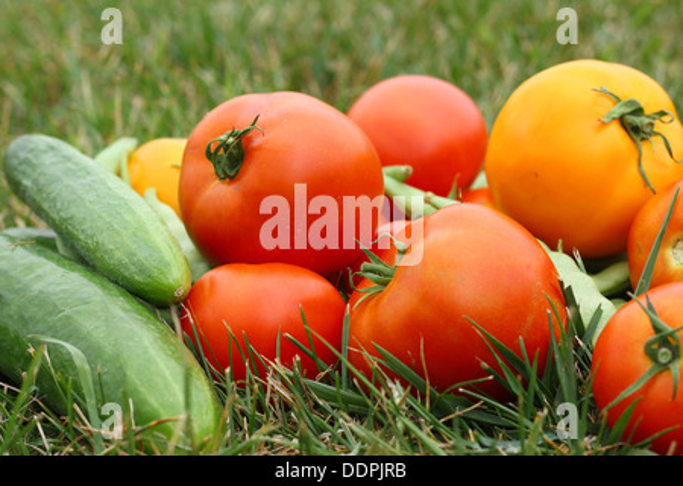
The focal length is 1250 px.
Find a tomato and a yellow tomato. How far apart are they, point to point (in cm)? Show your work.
Tomato: pixel (457, 295), depth ~ 46.0 cm
Yellow tomato: pixel (158, 169), depth ~ 62.5 cm
Gap in the image plane ~ 14.5 cm
Depth gap = 62.5 - 46.0 = 16.5 cm
Straight-line distance = sqrt(gap in the image plane**2 + depth gap**2) = sqrt(14.5**2 + 16.5**2) = 22.0 cm
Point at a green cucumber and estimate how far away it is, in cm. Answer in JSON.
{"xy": [97, 217], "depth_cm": 51.6}
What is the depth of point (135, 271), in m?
0.500
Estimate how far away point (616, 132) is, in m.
0.513
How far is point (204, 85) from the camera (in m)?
0.832
